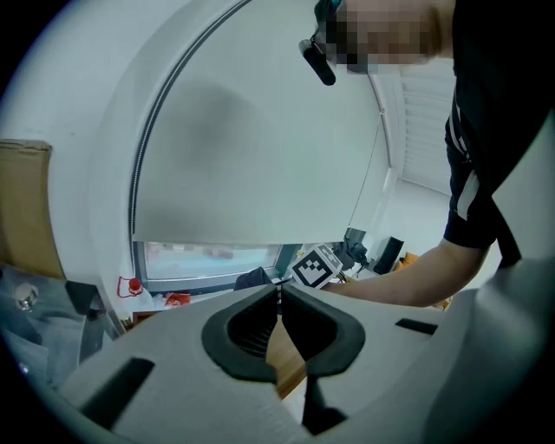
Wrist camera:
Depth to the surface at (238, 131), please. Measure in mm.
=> Somewhere near 389 mm.
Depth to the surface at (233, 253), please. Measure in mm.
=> Somewhere near 1006 mm.
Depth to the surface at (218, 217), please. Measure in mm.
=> Somewhere near 446 mm.
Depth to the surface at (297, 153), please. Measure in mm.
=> Somewhere near 586 mm.
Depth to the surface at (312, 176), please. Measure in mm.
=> Somewhere near 717 mm.
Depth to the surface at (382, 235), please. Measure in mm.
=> Somewhere near 3008 mm.
